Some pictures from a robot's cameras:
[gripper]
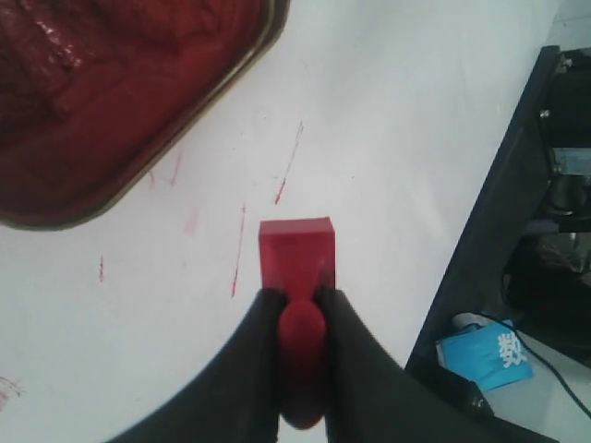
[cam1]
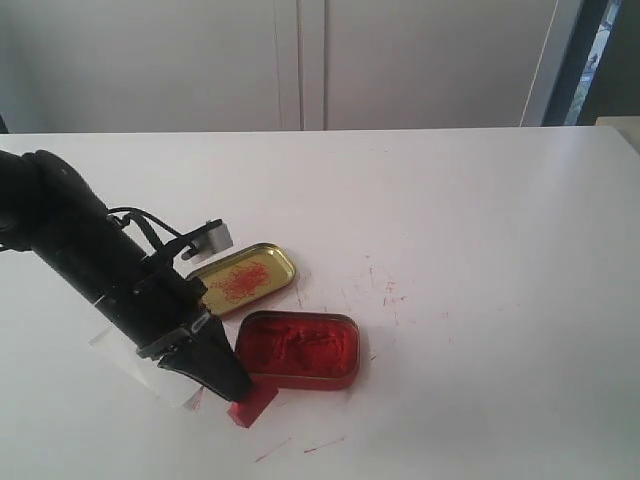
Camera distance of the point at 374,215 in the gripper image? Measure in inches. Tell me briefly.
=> About 10.3 in.
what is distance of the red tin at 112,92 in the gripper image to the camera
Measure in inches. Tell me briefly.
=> Looks like 5.4 in.
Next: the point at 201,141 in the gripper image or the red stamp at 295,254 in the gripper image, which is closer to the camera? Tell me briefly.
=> The red stamp at 295,254 in the gripper image is nearer the lens.
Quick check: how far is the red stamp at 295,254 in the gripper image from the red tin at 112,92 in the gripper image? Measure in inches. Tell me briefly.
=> Roughly 3.0 in.
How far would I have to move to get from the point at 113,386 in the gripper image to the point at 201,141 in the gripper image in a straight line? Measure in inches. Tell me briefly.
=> About 3.6 in.
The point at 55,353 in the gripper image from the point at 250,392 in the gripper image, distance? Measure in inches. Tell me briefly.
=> Around 3.8 in.
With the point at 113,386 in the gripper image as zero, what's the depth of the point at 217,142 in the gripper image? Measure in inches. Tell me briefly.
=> The gap is 1.0 in.
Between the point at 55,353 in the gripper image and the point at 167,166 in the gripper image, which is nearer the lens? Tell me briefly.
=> That's the point at 55,353 in the gripper image.
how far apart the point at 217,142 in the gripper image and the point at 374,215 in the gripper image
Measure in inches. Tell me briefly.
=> It's about 4.6 in.
